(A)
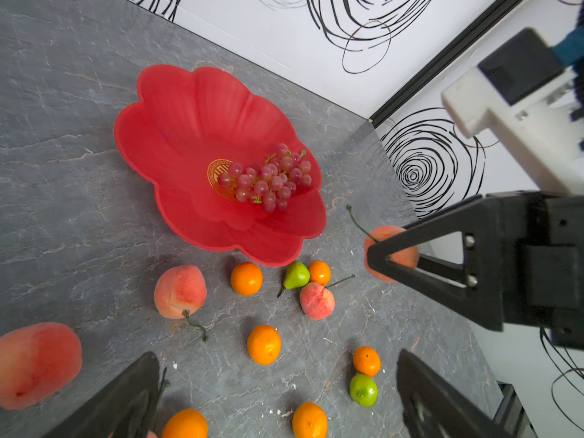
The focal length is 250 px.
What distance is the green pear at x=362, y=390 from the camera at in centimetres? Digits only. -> 28.0
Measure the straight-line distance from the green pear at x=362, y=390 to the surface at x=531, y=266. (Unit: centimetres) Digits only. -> 22.8
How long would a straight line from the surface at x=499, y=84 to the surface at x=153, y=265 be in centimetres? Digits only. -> 27.8
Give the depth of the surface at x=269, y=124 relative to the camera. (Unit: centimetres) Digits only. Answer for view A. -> 37.1
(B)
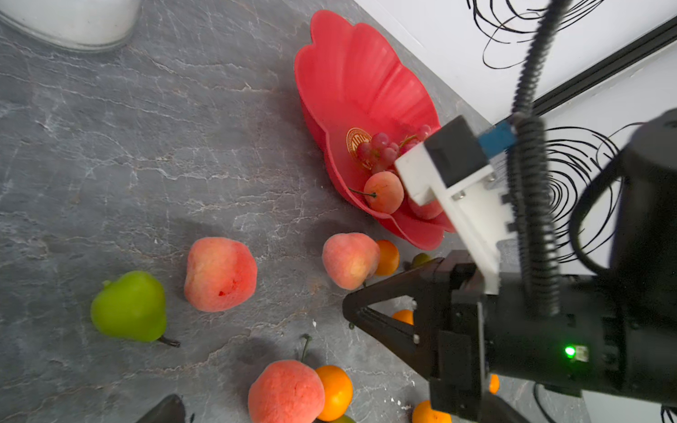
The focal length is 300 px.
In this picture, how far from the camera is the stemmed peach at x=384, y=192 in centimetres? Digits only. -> 30.7
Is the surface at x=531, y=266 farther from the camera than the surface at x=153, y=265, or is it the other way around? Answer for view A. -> surface at x=153, y=265
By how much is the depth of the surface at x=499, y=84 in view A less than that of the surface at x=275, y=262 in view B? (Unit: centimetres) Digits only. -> 8.8
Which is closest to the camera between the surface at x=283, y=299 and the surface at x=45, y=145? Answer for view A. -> surface at x=45, y=145
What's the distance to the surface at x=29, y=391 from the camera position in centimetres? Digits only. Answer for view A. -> 12.5
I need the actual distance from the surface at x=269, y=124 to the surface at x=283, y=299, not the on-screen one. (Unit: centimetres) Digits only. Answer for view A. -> 23.8
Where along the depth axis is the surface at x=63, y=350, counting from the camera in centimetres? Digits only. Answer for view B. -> 13.8
